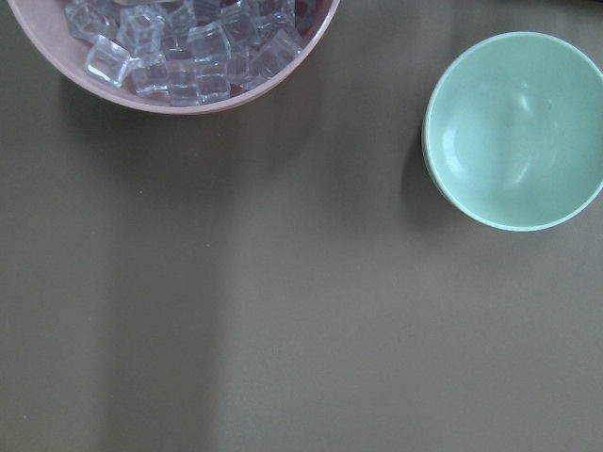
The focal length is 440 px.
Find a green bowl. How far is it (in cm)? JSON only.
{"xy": [513, 122], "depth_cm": 34.4}
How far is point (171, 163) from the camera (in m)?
0.342
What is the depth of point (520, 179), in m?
0.343
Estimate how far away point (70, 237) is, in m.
0.341
